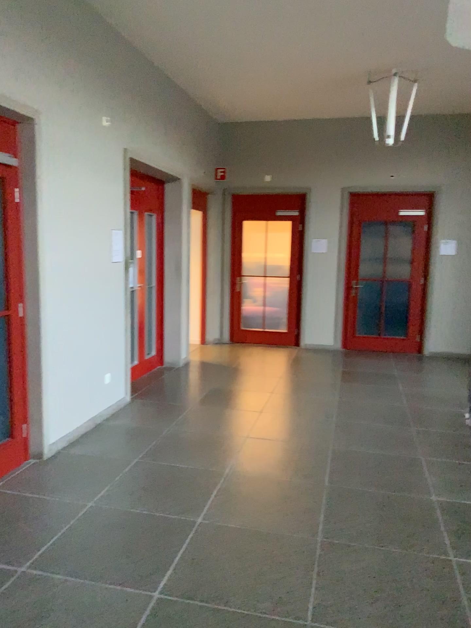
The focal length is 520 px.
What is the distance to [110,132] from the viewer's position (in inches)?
185

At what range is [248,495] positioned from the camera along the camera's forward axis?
131 inches

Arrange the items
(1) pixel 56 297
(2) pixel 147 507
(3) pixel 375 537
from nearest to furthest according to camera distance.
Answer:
(3) pixel 375 537, (2) pixel 147 507, (1) pixel 56 297

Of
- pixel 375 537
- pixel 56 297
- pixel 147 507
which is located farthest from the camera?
pixel 56 297

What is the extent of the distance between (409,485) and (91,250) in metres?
3.12

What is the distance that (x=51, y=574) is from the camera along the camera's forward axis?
8.16ft

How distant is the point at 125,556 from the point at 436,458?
249 cm

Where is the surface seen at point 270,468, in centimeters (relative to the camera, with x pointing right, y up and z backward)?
(25, -115, -372)

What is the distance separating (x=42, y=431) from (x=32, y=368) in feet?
1.60

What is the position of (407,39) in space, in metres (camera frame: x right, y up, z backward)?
(1.52, 2.35, -4.57)

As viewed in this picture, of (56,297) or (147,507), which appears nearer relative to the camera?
(147,507)

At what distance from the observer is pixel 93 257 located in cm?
456

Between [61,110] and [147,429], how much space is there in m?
2.63

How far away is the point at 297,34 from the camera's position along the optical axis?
4.62m

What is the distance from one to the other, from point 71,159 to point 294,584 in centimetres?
333

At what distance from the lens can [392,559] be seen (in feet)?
8.83

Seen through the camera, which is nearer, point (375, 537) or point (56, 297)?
point (375, 537)

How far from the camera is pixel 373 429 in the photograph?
4.57 meters

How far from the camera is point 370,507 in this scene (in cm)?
321

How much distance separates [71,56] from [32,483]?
3.13m

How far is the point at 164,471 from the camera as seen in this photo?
3645 millimetres

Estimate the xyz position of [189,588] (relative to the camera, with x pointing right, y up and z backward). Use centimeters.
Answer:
(-21, -131, -242)
